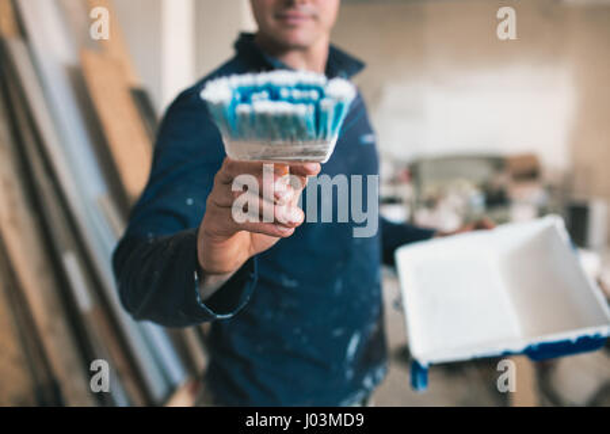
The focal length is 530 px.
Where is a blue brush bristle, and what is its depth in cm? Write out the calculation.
Position in the image: (279, 106)
Edges: (208, 106), (349, 106)
Span in the image = 349 − 208 = 141 px
Actual span ≈ 12.4 cm
Distance from the camera = focal length × actual span ÷ span in the image = 530 × 12.4 ÷ 141 = 46.6 cm
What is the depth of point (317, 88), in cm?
47.6
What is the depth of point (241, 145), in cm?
48.2
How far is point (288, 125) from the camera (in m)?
0.457
